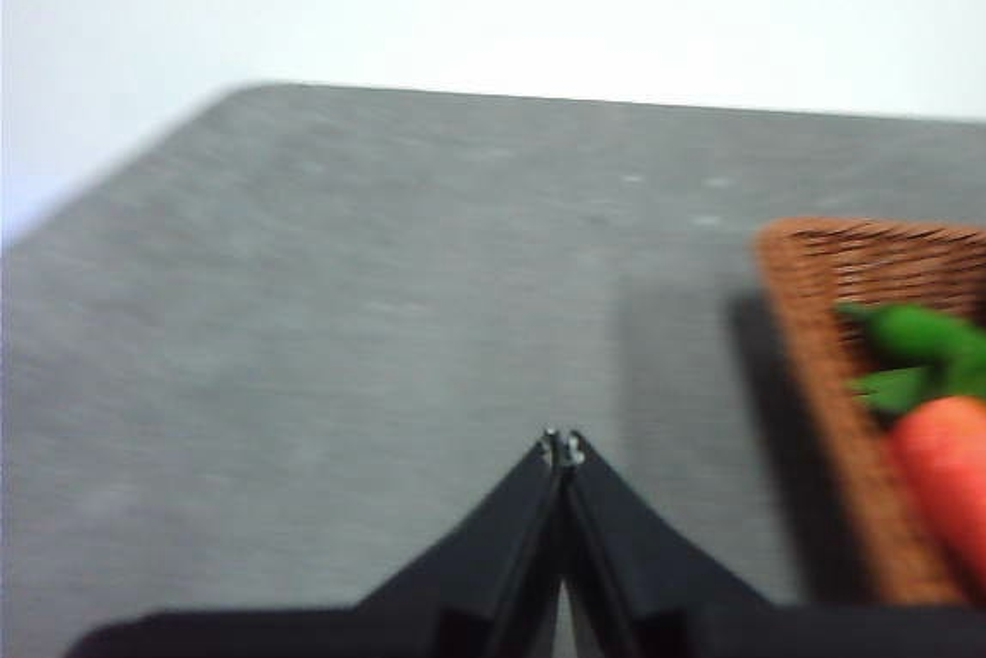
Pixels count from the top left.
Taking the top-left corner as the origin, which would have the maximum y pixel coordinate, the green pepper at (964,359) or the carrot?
the carrot

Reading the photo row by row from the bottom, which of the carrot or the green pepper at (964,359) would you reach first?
the carrot

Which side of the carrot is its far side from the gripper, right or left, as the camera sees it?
right

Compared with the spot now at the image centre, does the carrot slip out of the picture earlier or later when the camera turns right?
later

